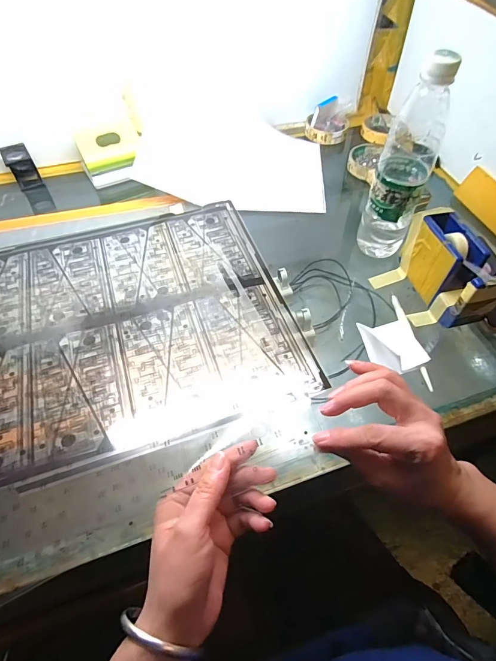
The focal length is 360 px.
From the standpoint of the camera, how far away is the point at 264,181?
675 millimetres

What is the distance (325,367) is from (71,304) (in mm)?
399

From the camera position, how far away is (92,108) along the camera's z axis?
68.7cm

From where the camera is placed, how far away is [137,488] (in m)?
0.29

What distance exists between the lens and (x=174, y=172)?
2.198 ft

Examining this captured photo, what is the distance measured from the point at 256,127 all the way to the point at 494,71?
381 mm

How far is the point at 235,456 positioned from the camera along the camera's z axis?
0.28 m

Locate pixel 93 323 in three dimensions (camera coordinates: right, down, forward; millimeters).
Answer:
(-188, -7, 449)

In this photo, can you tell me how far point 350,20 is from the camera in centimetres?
65.7

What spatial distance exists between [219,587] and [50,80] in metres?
0.80

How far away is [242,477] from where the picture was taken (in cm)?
27.3

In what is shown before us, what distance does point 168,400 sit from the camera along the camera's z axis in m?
0.38

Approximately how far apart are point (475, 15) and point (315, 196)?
1.072 ft

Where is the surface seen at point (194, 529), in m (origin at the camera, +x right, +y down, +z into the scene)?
(-0.036, 0.134, 0.236)

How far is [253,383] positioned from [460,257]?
270mm

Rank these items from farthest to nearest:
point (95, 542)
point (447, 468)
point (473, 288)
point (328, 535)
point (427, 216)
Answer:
1. point (328, 535)
2. point (427, 216)
3. point (473, 288)
4. point (95, 542)
5. point (447, 468)

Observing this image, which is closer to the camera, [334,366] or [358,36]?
[334,366]

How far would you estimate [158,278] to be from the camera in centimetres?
49.3

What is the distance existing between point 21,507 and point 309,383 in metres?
0.29

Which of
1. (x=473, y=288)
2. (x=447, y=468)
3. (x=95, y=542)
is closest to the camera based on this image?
(x=447, y=468)

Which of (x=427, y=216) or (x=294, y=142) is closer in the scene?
(x=427, y=216)

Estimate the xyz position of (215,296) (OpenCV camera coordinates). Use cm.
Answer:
(-4.2, -4.3, 46.9)
